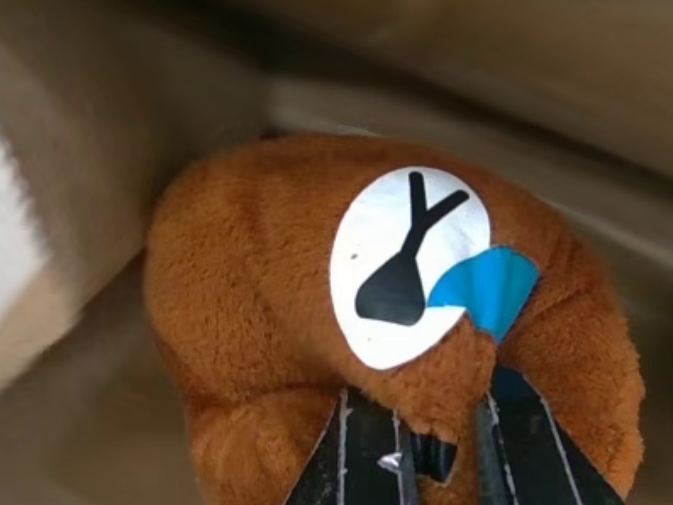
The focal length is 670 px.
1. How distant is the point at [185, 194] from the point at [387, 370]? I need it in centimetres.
My estimate is 5 cm.
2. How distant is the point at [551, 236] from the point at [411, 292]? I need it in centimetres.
My estimate is 3 cm.
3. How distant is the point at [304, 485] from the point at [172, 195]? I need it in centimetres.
My estimate is 6 cm.
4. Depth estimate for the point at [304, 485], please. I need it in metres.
Somewhere near 0.07 m.
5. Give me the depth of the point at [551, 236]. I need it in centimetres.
10 cm from the camera.
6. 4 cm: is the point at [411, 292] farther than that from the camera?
yep
